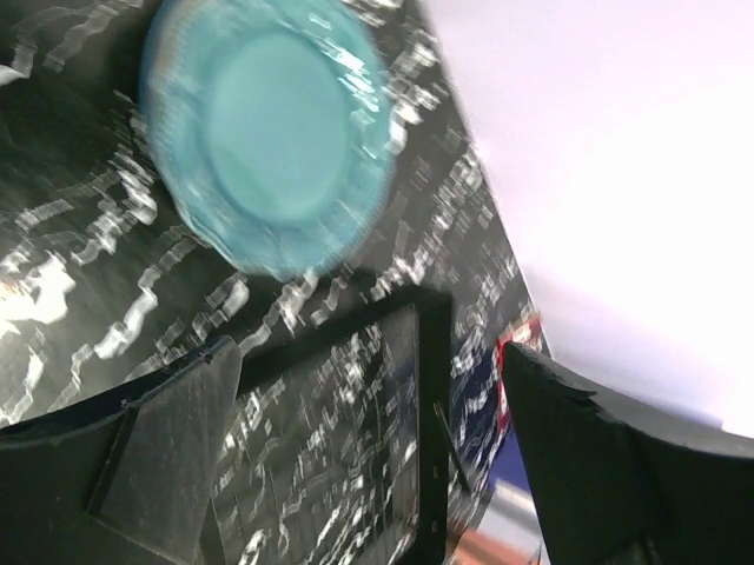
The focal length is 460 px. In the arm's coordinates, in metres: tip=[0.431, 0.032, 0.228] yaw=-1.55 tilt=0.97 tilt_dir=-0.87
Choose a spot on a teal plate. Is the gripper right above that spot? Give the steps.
Teal plate: pixel (265, 105)
Where the gripper would land: (113, 240)
Offset right in the picture ≈ 0.101 m
Offset up in the picture ≈ 0.083 m
Picture right, in the arm's axes = (cos(yaw), sin(yaw)) = (cos(-1.55), sin(-1.55)) = (0.021, -1.000)
Picture up, in the arm's axes = (-sin(yaw), cos(yaw)) = (1.000, 0.021)
Move = offset right × picture right + offset up × picture up = 0.101 × (0.021, -1.000) + 0.083 × (1.000, 0.021) = (0.085, -0.099) m
Goal = tip + move = (0.431, 0.032) + (0.085, -0.099) = (0.516, -0.067) m
Distance to move = √(0.085² + (-0.099)²) = 0.130 m
Lined up (within 0.02 m)? 0.130 ≥ 0.02, so no
